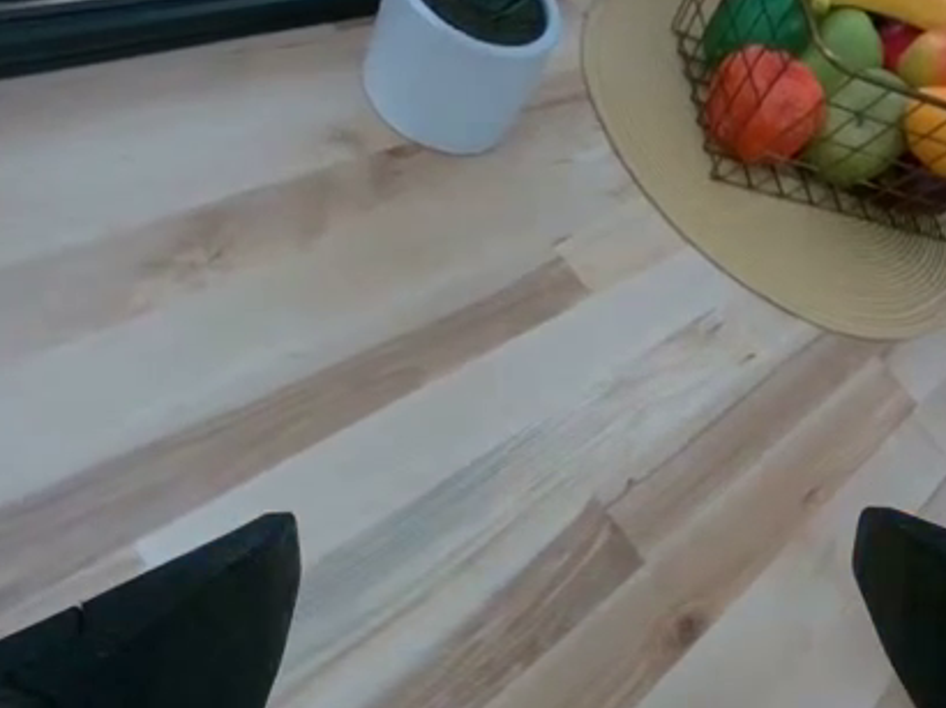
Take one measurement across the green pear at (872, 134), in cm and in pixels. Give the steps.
Real span ≈ 6.3 cm
Opposite edges: (826, 110), (902, 149)
Span in pixels = √((902 - 826)² + (149 - 110)²) = 85 px
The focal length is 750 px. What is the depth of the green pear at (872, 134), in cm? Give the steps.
Distance from the camera = focal length · real span / span in pixels = 750 · 6.3 / 85 = 55.6 cm
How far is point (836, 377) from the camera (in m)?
0.484
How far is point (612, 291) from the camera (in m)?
0.439
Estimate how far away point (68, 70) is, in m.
0.359
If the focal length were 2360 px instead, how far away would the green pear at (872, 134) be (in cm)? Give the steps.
Distance from the camera = focal length · real span / span in pixels = 2360 · 6.3 / 85 = 174.9 cm
